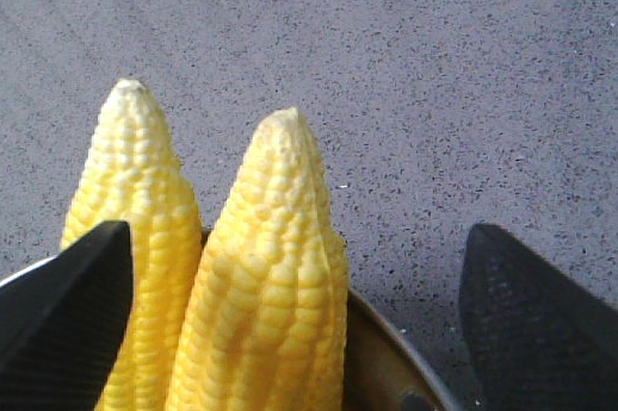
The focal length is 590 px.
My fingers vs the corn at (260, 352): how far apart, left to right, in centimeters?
left: 0.9 cm
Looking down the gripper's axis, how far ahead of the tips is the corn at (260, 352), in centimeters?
0.8 cm
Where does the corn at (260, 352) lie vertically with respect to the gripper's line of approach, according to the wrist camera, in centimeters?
down: 2.9 cm
